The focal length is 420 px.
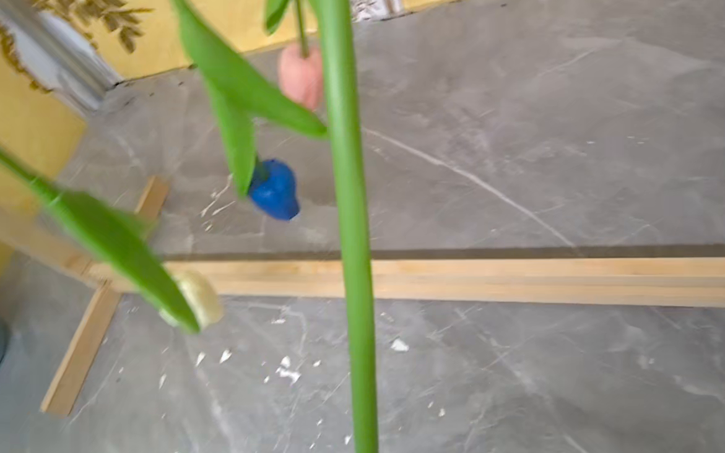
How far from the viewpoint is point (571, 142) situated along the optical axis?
37.0 cm

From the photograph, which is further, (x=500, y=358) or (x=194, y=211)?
(x=194, y=211)

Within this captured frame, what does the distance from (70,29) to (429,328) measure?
30.40 inches

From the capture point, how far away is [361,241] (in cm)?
7.2

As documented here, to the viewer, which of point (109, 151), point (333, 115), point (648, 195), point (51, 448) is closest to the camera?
point (333, 115)

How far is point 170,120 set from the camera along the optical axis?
0.643 m

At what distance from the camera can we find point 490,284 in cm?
30.4

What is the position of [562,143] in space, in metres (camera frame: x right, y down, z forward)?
(0.175, -0.067, 0.372)

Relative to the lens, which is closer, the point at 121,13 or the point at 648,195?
the point at 648,195

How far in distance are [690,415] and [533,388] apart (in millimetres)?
86

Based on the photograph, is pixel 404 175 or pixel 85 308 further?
pixel 85 308

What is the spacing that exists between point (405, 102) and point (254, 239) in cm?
21.7

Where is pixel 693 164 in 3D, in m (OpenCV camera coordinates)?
(0.250, -0.043, 0.322)

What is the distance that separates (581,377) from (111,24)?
2.636 feet

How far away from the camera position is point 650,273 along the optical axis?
24.9 cm

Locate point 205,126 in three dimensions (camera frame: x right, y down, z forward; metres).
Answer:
(-0.221, -0.131, 0.598)

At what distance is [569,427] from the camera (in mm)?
260

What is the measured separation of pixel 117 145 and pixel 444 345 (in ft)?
1.989

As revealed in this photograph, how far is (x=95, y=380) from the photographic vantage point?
0.427m

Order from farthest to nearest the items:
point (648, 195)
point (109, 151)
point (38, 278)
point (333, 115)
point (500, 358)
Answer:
point (109, 151), point (38, 278), point (648, 195), point (500, 358), point (333, 115)

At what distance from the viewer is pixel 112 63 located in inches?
30.10

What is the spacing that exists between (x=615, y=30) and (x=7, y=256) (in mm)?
864

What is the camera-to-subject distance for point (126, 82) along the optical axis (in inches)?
30.56
